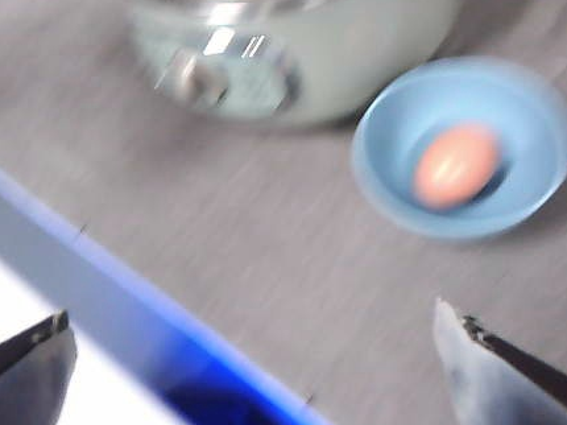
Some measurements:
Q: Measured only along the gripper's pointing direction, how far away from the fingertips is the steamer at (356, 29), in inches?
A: approx. 10 inches
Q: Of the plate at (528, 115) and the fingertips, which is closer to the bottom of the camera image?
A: the fingertips
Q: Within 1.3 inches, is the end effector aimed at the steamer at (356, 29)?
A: no
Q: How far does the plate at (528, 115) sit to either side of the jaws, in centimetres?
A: right 17 centimetres
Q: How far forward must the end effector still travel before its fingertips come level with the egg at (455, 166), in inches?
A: approx. 9 inches
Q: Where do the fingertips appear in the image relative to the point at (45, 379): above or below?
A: above
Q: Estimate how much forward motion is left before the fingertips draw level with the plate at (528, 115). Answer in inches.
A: approx. 10 inches
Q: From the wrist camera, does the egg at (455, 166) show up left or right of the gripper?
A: right
